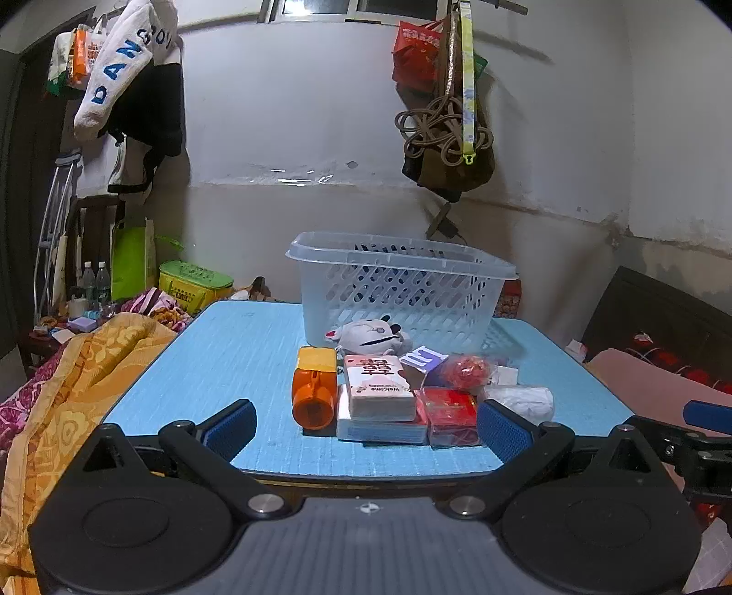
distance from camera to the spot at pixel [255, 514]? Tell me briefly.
The z-distance from the camera to the spot at pixel [255, 514] is 2.1 inches.
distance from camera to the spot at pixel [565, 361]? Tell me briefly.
The z-distance from the camera to the spot at pixel [565, 361] is 17.9 inches.
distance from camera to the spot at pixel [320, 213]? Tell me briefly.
The z-distance from the camera to the spot at pixel [320, 213] is 45.0 inches.
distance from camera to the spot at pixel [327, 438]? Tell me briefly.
The z-distance from the camera to the spot at pixel [327, 438] is 10.6 inches.
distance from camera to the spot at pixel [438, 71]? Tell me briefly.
The z-distance from the camera to the spot at pixel [438, 71] is 31.5 inches.
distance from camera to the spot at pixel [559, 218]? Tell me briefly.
The z-distance from the camera to the spot at pixel [559, 218] is 44.8 inches.
